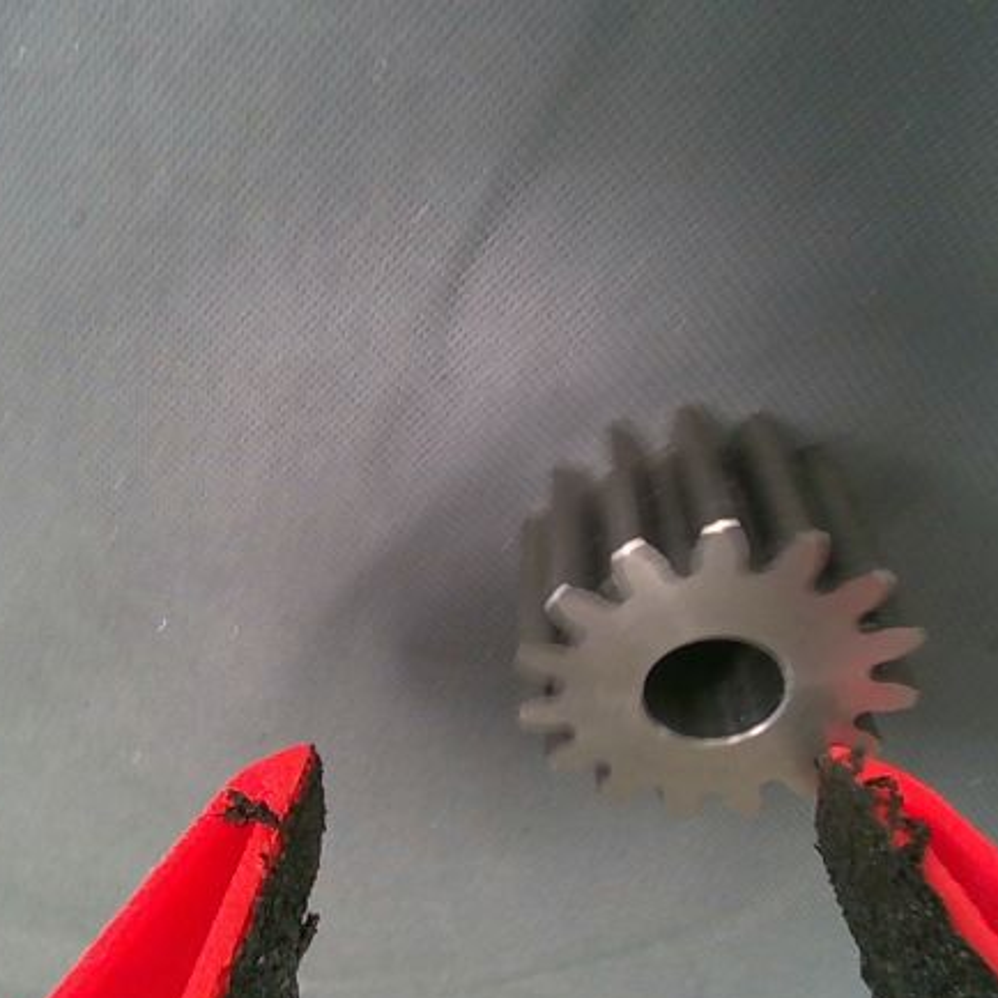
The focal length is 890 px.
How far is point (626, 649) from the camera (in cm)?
8.5
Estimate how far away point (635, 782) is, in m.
0.10
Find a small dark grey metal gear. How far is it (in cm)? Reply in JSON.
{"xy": [658, 562], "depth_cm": 8.0}
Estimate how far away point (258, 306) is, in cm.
9.5
